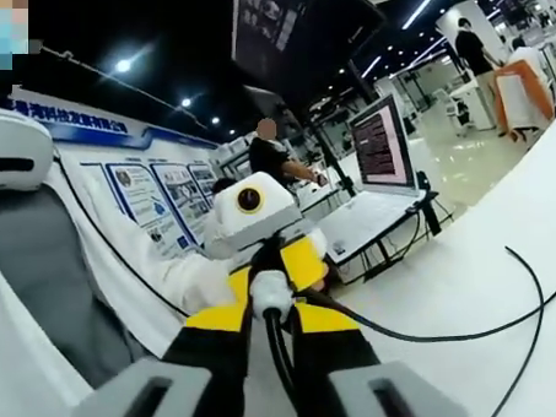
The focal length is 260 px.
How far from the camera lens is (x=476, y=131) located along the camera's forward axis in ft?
10.324

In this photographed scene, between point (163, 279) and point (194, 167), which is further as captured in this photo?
point (194, 167)

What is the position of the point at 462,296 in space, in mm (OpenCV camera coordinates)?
(337, 168, 368)

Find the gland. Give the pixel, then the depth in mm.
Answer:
(271,293), 116 mm

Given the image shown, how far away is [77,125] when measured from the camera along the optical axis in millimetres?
1871

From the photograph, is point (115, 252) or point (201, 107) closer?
point (115, 252)

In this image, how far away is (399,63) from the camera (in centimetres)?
441.1

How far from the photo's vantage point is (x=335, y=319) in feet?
0.308

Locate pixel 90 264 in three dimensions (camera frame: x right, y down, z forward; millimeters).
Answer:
(-219, 70, 240)

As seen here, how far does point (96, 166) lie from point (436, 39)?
6473 mm

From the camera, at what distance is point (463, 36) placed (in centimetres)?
203.0

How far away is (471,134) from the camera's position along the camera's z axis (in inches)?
127.28

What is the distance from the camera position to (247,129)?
15.796 feet

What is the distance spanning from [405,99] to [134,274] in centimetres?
563.2

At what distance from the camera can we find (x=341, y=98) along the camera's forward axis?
13.457ft

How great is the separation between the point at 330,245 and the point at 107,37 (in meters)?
2.761

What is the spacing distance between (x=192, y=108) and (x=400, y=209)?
4261mm

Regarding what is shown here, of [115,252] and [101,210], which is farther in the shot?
[101,210]
